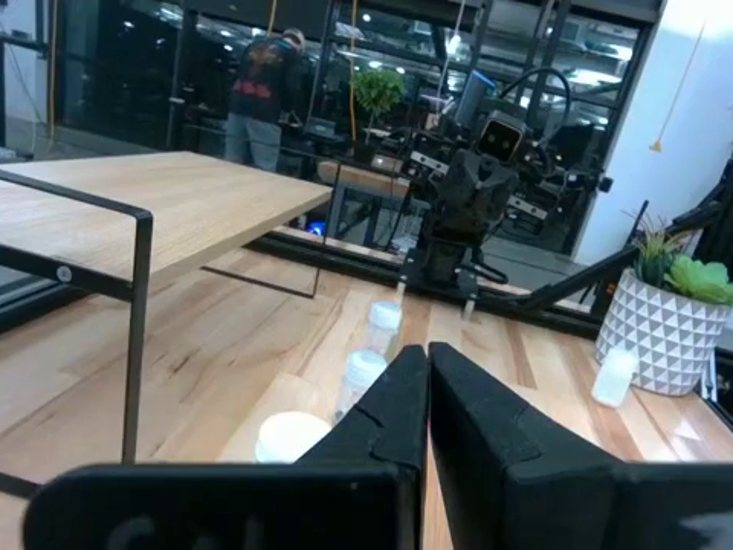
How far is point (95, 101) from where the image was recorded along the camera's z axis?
4.01 m

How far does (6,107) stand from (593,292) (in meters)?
4.32

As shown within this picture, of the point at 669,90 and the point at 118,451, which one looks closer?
the point at 118,451

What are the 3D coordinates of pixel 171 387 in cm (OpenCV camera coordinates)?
(-15.8, 9.2, 40.5)

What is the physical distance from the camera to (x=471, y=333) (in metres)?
0.66

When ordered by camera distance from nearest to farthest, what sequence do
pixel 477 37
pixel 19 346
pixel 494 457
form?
1. pixel 494 457
2. pixel 19 346
3. pixel 477 37

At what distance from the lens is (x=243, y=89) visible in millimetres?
3244

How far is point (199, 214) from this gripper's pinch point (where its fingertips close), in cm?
30.1

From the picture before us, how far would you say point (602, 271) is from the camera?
736 millimetres

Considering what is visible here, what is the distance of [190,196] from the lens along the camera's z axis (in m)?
0.41

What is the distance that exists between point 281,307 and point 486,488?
0.55 m

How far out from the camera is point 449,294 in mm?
741

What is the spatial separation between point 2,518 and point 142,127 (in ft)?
14.21

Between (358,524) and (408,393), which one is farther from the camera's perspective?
(408,393)

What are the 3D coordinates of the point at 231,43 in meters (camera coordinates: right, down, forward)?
(-1.008, -1.730, 3.726)

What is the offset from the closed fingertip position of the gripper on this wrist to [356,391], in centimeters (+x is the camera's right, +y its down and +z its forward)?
(-2.0, 7.2, 27.9)

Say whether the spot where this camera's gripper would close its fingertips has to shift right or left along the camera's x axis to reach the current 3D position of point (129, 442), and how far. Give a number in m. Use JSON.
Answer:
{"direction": "left", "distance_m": 0.147}

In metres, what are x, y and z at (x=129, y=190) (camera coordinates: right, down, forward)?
(-0.184, -0.066, 0.387)

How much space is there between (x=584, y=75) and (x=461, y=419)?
457.2 centimetres

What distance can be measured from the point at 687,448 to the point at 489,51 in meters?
3.90

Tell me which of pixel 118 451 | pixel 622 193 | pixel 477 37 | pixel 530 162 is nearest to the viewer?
pixel 118 451

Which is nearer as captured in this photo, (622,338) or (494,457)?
(494,457)

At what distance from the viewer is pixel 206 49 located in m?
3.78

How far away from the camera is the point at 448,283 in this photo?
0.76 m

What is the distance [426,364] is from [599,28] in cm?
462.8

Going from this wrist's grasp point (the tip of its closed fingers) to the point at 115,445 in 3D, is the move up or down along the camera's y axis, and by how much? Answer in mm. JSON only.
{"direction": "down", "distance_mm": 94}

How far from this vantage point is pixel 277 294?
25.19 inches
